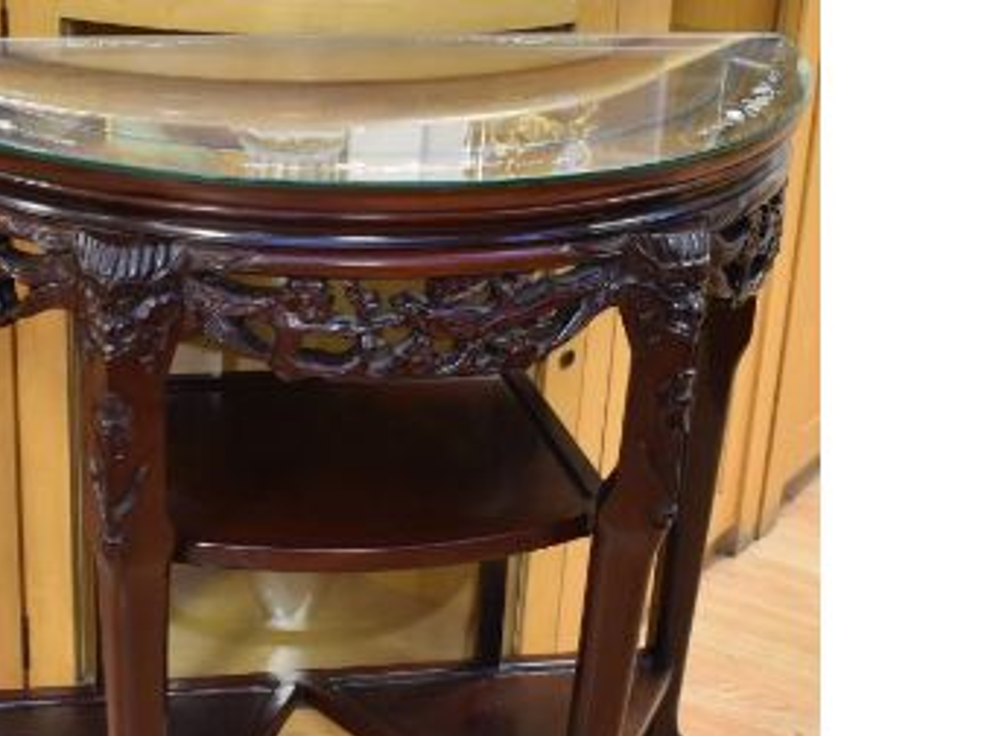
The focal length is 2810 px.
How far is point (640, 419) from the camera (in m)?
2.39
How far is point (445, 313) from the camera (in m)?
2.27
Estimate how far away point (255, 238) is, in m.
2.23
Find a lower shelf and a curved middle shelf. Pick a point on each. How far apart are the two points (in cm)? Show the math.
Lower shelf: pixel (237, 728), depth ≈ 284.8 cm
Curved middle shelf: pixel (369, 474), depth ≈ 264.7 cm
Gap across the image ≈ 28.2 cm
Depth gap = 284.8 - 264.7 = 20.1 cm
Straight-line distance = √(gap across the image² + depth gap²) = √(28.2² + 20.1²) = 34.6 cm
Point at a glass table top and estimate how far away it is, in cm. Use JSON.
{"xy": [343, 106], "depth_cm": 239.0}
